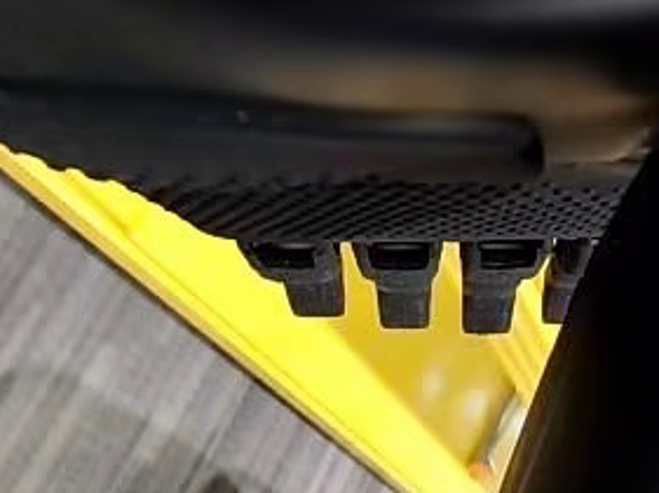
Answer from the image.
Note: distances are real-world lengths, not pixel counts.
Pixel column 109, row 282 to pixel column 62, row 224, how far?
About 8.0 cm, straight-line.
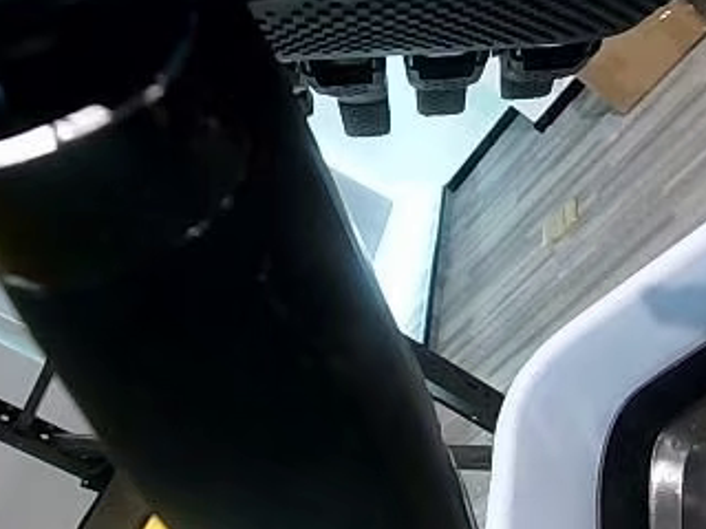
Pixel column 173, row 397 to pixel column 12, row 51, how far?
About 2.9 cm, straight-line.
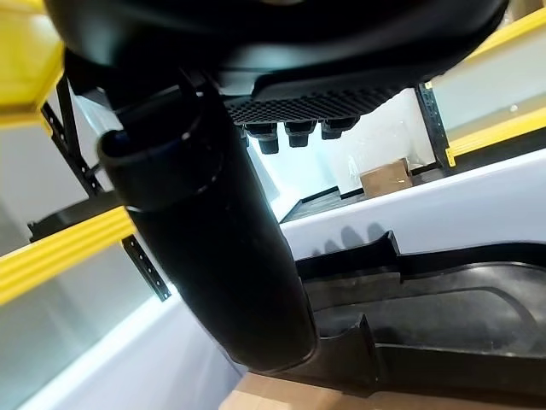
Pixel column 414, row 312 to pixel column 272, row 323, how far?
About 14.5 cm, straight-line.
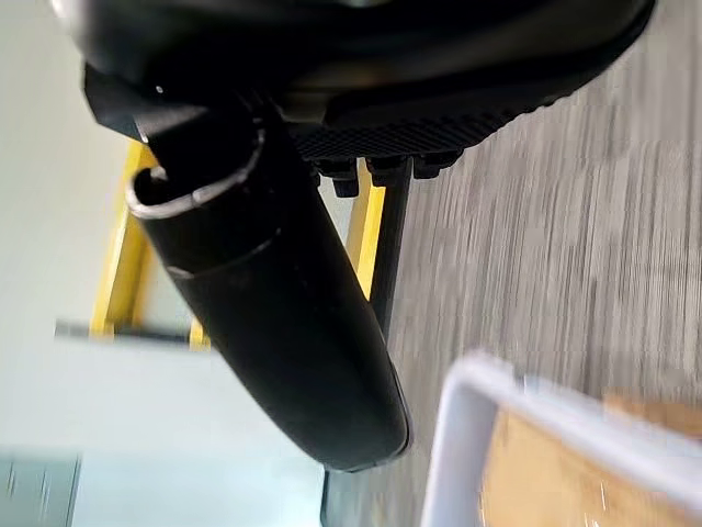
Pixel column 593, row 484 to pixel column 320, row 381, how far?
About 32.4 cm, straight-line.
